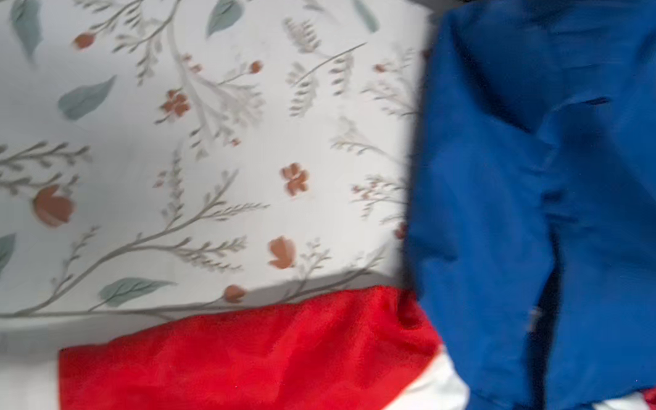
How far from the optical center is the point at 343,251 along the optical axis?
231 millimetres

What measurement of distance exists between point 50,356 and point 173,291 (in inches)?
2.11

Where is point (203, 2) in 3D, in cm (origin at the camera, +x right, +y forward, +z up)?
(-7.0, 22.9, 10.4)

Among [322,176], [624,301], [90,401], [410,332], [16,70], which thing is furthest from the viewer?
[624,301]

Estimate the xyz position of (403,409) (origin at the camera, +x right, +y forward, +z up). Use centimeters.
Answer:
(3.6, 20.6, -9.5)

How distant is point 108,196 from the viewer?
0.568 feet

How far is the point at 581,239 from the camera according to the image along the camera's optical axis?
28.1cm

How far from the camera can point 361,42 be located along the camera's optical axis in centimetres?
28.4

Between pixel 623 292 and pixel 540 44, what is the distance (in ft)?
0.465

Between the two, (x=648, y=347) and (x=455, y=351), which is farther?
(x=648, y=347)

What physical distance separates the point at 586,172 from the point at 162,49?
0.904ft

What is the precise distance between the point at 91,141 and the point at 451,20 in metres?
0.245

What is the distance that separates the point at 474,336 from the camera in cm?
23.9

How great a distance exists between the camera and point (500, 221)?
265mm

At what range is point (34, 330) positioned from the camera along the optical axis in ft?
0.472

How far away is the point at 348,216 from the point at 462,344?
0.288ft

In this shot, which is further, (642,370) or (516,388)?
(642,370)

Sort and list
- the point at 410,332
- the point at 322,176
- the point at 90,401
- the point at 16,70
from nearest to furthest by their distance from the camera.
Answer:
the point at 90,401, the point at 16,70, the point at 410,332, the point at 322,176

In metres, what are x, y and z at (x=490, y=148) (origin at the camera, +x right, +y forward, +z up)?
(0.098, 0.280, 0.031)

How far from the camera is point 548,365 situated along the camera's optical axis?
253 mm

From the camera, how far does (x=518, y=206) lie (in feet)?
0.906

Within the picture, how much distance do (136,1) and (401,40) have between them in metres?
0.175

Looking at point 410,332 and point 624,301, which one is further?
point 624,301
